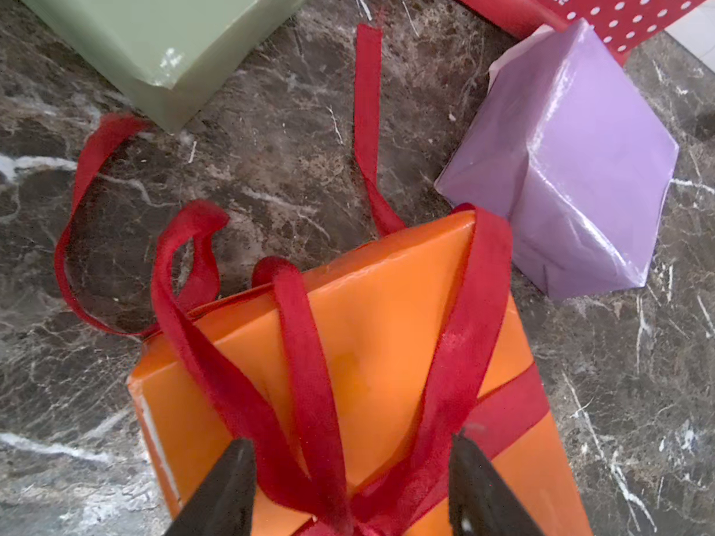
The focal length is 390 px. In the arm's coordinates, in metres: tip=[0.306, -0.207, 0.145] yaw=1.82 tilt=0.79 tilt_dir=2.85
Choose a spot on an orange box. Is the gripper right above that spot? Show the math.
Orange box: pixel (389, 316)
Spot straight below the gripper: (319, 439)
Offset right in the image ≈ 0.027 m
Offset up in the image ≈ 0.032 m
Image right, in the arm's axes = (cos(yaw), sin(yaw)) = (cos(1.82), sin(1.82)) = (-0.247, 0.969)
Image up, in the arm's axes = (-sin(yaw), cos(yaw)) = (-0.969, -0.247)
Move = offset right * image right + offset up * image up = 0.027 * (-0.247, 0.969) + 0.032 * (-0.969, -0.247) = (-0.038, 0.018) m
Target = tip + move = (0.306, -0.207) + (-0.038, 0.018) = (0.268, -0.189) m
Distance to move = sqrt((-0.038)^2 + 0.018^2) = 0.042 m
Lined up (within 0.02 m)? 0.042 >= 0.02, so no
